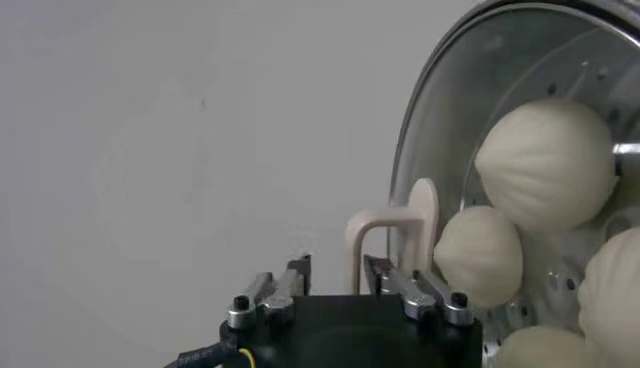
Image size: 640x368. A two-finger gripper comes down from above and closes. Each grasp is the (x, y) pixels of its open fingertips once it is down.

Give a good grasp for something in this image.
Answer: [[531, 239], [557, 89]]

